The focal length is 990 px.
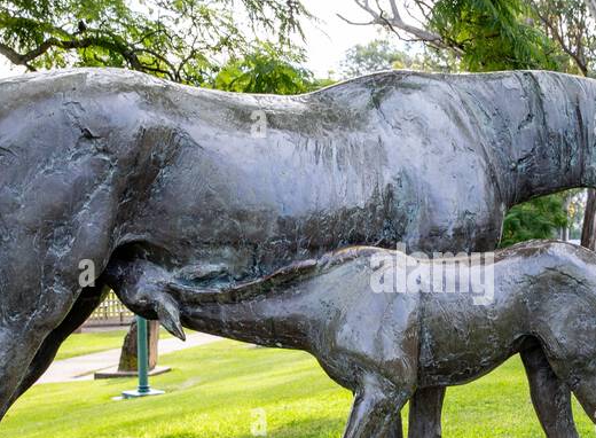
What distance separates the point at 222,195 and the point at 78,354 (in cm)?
2217

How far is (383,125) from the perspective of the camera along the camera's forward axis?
425cm

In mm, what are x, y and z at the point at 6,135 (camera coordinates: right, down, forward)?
(-1061, -294, 3881)

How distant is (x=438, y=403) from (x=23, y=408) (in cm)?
1322

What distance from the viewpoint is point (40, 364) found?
4.39 meters

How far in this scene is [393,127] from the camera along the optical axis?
13.9 ft

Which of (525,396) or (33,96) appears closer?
(33,96)

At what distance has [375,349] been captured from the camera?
3.81 meters

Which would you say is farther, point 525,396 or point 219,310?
point 525,396

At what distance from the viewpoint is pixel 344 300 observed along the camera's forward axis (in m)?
3.89

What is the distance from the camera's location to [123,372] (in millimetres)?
19117

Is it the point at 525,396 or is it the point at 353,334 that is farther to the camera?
the point at 525,396

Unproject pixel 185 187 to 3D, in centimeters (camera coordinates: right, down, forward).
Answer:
(-43, -11, 397)

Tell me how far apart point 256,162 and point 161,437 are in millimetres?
7714

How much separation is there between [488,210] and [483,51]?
159 inches

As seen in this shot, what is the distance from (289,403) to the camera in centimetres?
1275

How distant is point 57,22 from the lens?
9671 millimetres

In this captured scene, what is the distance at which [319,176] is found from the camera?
4.10 m

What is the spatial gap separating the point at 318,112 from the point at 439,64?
766 inches

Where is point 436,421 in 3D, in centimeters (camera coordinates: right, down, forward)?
(62, 91, 434)

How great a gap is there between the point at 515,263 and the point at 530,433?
655 centimetres
